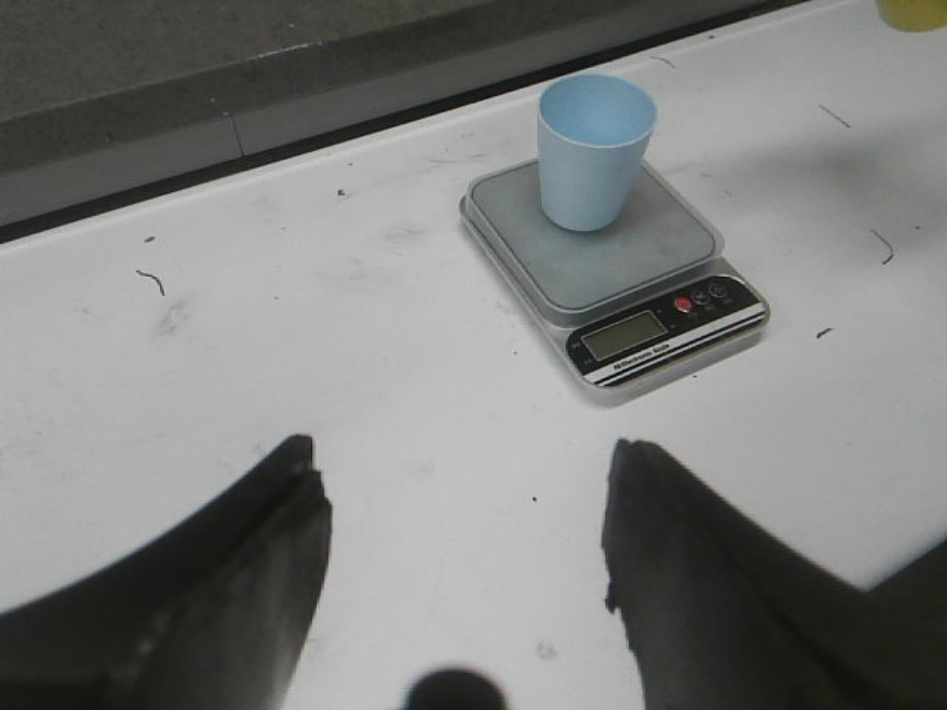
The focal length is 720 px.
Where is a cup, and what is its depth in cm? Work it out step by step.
Pixel: (597, 117)
Endpoints: (557, 224), (610, 76)
Span in pixels = sqrt((610 - 557)^2 + (224 - 76)^2) = 157 px
Physical span: about 10.1 cm
Depth = focal length * physical span / span in pixels = 720 * 10.1 / 157 = 46.3 cm
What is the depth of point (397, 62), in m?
0.59
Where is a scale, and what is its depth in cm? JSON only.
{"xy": [639, 302], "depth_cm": 48.1}
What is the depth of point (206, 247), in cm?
54.1
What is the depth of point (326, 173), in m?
0.60
